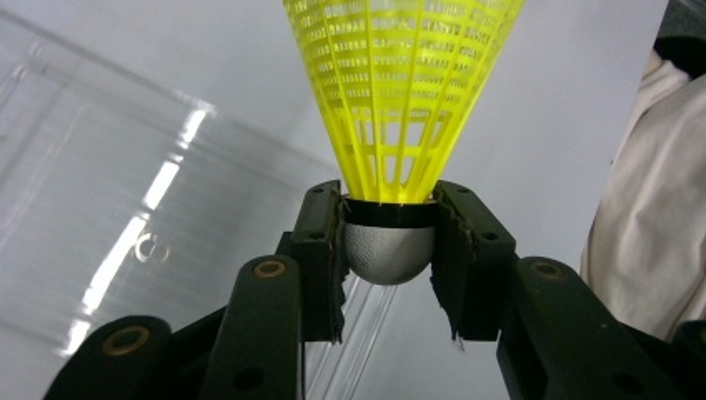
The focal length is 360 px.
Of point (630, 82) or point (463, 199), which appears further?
point (630, 82)

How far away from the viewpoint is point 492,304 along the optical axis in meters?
0.076

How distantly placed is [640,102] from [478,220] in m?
0.376

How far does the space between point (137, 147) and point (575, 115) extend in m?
0.327

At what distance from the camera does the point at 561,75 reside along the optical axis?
0.292 metres

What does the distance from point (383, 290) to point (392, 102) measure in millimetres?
188

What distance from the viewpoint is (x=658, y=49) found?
0.424m

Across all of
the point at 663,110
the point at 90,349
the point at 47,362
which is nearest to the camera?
the point at 90,349

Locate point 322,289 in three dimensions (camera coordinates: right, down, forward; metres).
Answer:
(-0.006, 0.019, 0.076)

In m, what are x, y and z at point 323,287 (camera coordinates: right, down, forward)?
(-0.006, 0.018, 0.076)

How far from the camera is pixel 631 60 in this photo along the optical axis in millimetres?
305

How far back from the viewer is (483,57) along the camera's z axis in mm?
82

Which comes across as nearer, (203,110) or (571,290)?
(571,290)

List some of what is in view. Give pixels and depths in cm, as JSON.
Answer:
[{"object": "yellow shuttlecock", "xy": [405, 92], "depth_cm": 8.2}, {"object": "pale cloth", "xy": [653, 217], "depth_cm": 29.8}]

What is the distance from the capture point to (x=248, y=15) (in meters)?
0.255

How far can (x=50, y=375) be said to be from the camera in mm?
213

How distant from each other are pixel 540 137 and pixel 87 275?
1.088 feet

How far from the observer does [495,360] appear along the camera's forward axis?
25.9 cm
